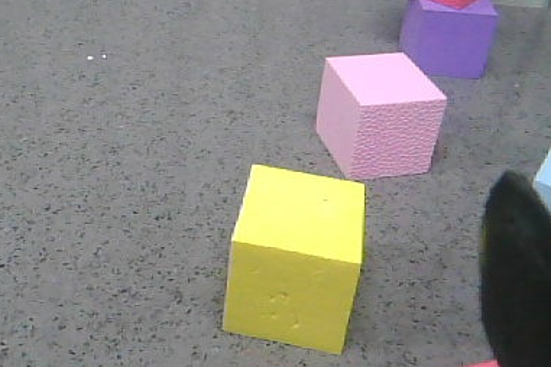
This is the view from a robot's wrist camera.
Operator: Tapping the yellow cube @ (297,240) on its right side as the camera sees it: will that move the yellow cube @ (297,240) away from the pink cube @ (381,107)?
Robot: yes
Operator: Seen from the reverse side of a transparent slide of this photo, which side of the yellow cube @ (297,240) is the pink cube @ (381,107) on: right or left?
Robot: left
